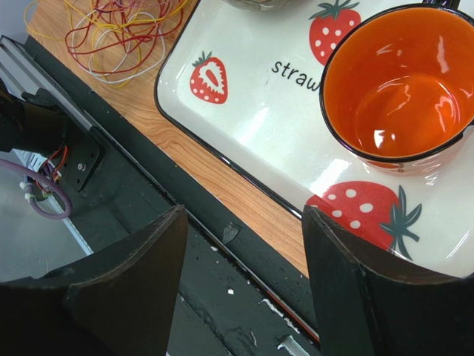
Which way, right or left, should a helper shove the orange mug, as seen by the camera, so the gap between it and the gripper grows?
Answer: right
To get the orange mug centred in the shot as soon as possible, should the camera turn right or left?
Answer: right
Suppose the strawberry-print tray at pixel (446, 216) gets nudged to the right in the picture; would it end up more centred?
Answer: no
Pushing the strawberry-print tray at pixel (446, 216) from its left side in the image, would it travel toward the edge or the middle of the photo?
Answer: the edge
